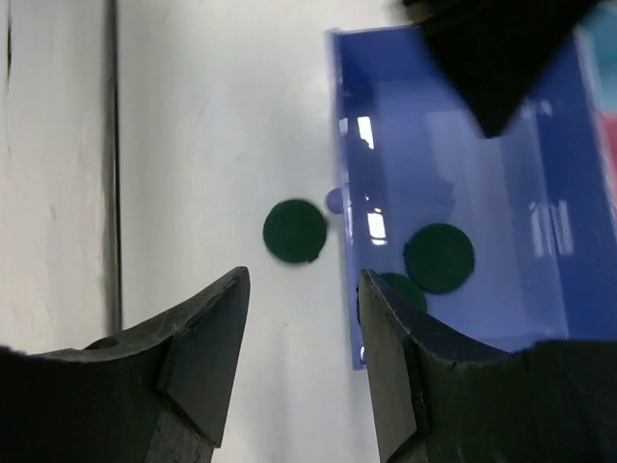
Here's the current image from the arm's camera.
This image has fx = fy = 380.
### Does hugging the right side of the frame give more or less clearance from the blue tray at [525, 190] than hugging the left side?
Less.

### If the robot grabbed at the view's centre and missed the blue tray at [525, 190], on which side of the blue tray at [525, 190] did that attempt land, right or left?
Left.

